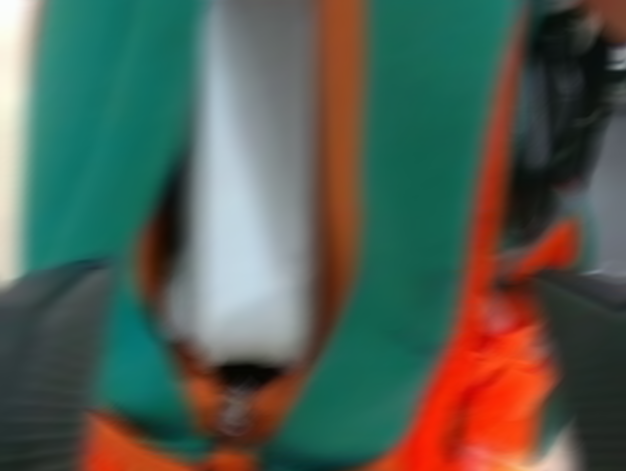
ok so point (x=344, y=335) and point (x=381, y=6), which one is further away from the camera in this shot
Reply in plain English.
Point (x=344, y=335) is deeper.
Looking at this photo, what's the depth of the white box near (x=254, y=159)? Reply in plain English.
Looks like 12.1cm.
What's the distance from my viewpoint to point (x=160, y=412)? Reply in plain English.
About 13.4cm.
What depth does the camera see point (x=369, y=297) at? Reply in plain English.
I'd estimate 12.0cm.
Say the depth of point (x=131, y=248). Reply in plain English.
Somewhere near 12.3cm.
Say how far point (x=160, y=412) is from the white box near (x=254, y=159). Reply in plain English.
Estimated: 5.0cm.
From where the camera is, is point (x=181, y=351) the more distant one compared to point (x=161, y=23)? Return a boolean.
true
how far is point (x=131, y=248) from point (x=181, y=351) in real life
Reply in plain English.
roughly 2.3cm
